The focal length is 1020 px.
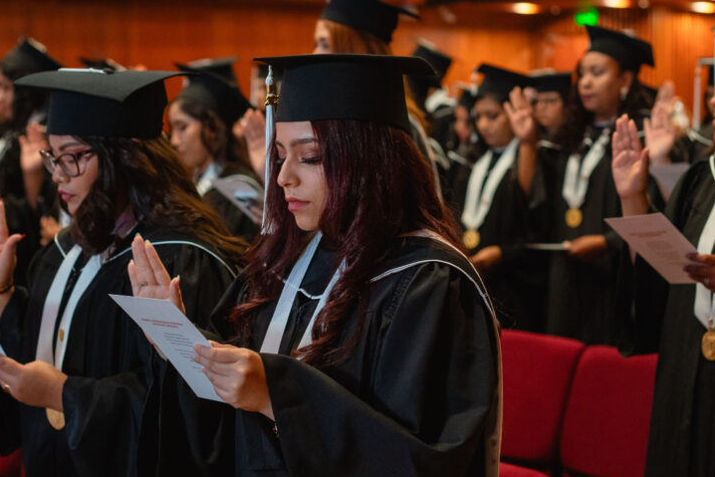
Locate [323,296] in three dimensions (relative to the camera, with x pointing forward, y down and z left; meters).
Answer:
(2.08, 0.12, 0.07)

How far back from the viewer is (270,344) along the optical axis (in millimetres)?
2138

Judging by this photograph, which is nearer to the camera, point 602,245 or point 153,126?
point 153,126

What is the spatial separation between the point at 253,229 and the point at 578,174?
88.5 inches

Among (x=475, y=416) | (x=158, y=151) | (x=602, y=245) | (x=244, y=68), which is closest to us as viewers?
(x=475, y=416)

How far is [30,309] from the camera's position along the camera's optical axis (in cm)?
296

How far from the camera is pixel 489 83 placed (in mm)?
6875

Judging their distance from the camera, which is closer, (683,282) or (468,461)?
(468,461)

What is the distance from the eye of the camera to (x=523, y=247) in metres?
6.32

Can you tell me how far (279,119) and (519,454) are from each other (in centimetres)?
179

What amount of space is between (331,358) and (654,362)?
5.62 ft

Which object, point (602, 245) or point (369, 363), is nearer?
point (369, 363)

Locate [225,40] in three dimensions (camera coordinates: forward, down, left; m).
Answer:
(13.28, -2.56, 1.70)

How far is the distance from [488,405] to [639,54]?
454 centimetres

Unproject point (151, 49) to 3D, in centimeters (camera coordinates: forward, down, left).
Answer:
(1284, -236, 256)

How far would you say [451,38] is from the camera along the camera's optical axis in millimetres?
14669

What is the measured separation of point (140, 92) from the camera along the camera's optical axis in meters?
2.88

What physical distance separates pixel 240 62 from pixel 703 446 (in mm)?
11049

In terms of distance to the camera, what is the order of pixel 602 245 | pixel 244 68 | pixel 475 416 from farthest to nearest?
pixel 244 68 → pixel 602 245 → pixel 475 416

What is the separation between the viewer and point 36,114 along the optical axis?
6004 millimetres

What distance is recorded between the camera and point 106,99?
283cm

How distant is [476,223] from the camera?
6.67m

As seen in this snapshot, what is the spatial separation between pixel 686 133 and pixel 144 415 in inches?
232
